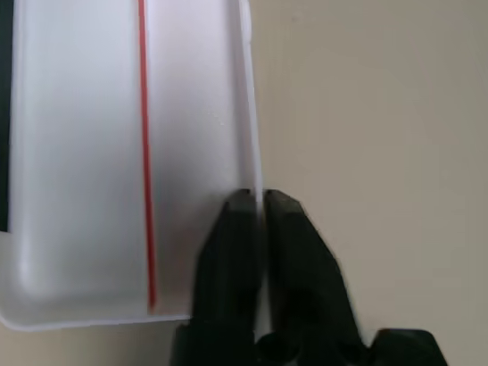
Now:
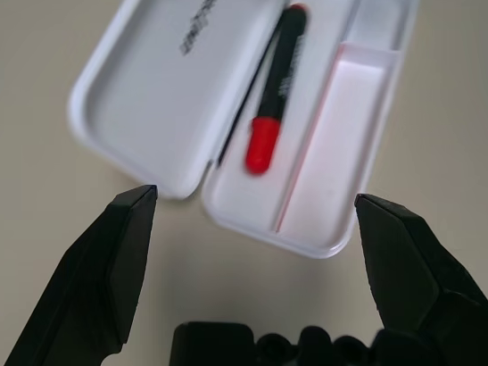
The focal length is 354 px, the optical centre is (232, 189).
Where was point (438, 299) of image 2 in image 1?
on the gripper
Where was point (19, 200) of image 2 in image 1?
out of view
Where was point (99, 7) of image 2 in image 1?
out of view
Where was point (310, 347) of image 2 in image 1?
on the gripper
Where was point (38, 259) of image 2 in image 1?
out of view
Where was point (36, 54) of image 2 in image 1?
out of view
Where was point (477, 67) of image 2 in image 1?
out of view
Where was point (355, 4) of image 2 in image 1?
out of view
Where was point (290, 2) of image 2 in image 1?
out of view
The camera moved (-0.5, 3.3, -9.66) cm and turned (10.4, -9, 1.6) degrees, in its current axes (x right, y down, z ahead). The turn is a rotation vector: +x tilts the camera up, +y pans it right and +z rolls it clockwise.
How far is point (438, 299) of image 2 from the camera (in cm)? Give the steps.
In image 1: it moves with the camera, so can't triangulate
Depth by eye ~ 7.5 cm
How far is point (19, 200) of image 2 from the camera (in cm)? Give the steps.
In image 1: out of view, so can't triangulate
Depth by eye ~ 22.9 cm
